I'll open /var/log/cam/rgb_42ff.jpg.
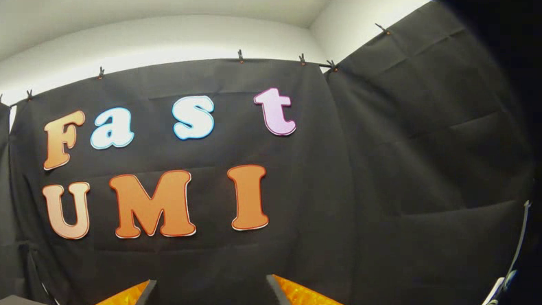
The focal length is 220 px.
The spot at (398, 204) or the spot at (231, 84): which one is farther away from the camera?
The spot at (231, 84).
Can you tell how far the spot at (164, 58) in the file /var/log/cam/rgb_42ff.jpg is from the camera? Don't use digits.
One hundred twenty-one centimetres.
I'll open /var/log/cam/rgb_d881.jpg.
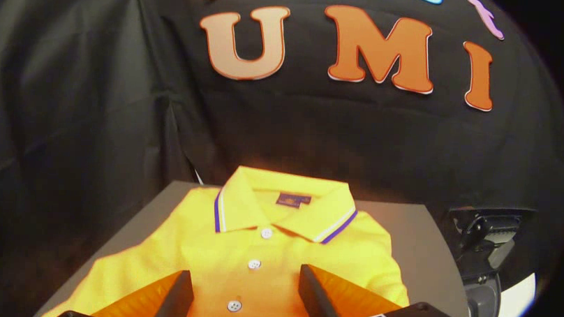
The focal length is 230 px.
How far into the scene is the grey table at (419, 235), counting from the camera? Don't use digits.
Twenty-six centimetres.
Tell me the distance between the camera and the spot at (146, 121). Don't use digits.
Seventy-four centimetres.
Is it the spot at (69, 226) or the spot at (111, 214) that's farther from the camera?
The spot at (111, 214).
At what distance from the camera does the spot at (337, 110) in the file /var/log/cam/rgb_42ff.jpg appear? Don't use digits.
One hundred thirty-four centimetres.
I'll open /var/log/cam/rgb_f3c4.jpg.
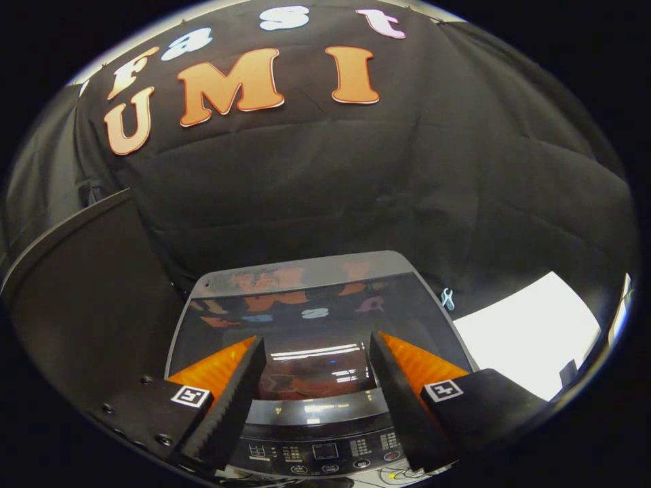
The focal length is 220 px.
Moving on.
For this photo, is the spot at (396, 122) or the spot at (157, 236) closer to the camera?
The spot at (396, 122).
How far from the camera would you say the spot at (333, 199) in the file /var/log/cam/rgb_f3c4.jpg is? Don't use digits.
Eighty-one centimetres.
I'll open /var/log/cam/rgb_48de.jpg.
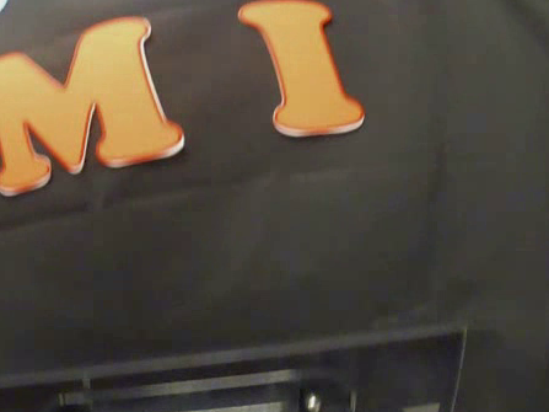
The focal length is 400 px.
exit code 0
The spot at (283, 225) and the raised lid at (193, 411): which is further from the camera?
The spot at (283, 225).
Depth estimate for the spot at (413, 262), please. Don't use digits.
Seventy-nine centimetres.
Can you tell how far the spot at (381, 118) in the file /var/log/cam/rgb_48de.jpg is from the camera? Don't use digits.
Seventy-six centimetres.
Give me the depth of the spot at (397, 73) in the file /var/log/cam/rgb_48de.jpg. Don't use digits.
Seventy-six centimetres.
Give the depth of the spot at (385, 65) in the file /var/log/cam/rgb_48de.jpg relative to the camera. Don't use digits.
Seventy-six centimetres.
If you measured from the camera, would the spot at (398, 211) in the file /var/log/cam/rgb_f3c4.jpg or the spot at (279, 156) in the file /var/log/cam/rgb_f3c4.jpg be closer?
The spot at (279, 156) in the file /var/log/cam/rgb_f3c4.jpg.
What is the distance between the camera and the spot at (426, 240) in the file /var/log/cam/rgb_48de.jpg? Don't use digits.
Seventy-nine centimetres.
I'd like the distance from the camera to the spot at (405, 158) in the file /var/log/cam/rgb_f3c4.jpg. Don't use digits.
Seventy-five centimetres.
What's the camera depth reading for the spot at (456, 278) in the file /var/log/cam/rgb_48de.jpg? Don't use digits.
Eighty-one centimetres.
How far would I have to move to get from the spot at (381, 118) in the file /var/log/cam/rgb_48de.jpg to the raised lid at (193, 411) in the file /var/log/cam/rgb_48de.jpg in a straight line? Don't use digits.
Seventy centimetres.
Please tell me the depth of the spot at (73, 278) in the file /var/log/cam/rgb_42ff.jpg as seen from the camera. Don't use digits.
Fifty-eight centimetres.
